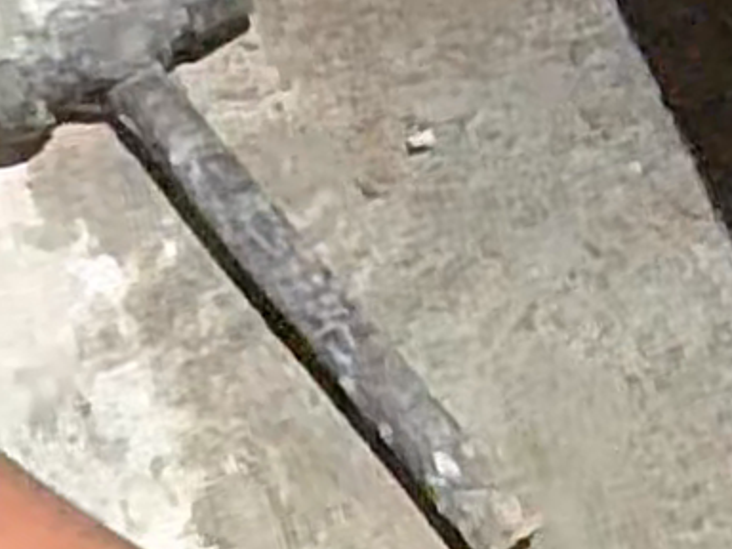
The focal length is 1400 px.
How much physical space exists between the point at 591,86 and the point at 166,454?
18.6 centimetres

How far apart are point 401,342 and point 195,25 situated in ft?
0.413

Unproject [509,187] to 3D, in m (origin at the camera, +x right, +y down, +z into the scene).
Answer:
(0.047, -0.029, 0.458)

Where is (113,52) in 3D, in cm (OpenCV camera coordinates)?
(-8.0, -7.1, 44.5)

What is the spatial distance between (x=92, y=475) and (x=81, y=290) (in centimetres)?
6.0

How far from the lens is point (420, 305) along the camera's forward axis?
1.453ft

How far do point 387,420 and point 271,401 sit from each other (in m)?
0.042

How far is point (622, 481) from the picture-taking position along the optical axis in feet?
1.392

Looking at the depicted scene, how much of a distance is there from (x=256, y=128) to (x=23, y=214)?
0.080 meters

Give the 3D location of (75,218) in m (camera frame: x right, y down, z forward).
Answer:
(-0.093, -0.018, 0.455)

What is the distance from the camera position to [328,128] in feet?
1.530

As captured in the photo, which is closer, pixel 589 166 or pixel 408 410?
pixel 408 410

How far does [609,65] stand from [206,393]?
17.5cm

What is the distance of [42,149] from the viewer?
0.462m

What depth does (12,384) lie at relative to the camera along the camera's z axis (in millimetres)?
437

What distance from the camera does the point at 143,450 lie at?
1.400 feet

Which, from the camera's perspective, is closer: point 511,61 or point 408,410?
point 408,410

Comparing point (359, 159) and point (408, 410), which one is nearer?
point (408, 410)

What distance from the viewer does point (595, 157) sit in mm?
461

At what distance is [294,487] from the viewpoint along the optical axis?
1.381ft

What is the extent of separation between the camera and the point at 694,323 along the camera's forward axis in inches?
17.29
